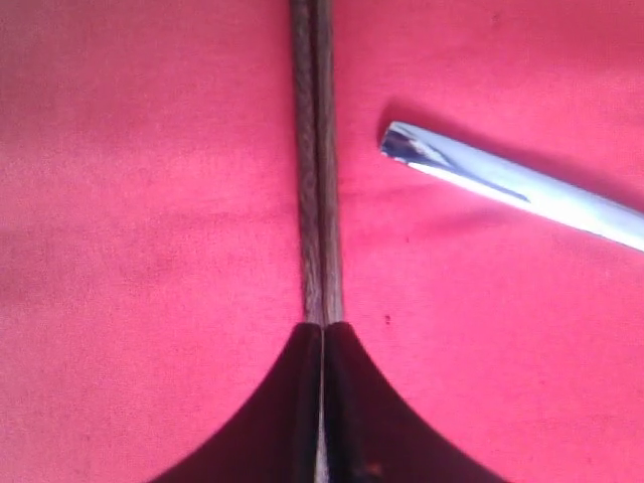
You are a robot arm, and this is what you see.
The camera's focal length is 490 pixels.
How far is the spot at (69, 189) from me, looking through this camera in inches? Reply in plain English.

The depth of the spot at (69, 189) is 5.5 in.

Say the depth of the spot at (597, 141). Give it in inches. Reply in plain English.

The spot at (597, 141) has a depth from the camera of 5.3 in.

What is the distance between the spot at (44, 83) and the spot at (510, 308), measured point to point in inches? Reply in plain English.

The spot at (510, 308) lies at a distance from the spot at (44, 83) of about 5.7 in.

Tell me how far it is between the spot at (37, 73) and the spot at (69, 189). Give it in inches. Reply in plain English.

Measured point to point, the spot at (37, 73) and the spot at (69, 189) are 1.2 in apart.

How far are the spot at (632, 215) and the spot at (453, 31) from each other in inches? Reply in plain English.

Measured in 3D, the distance from the spot at (632, 215) to the spot at (453, 31) is 2.8 in.

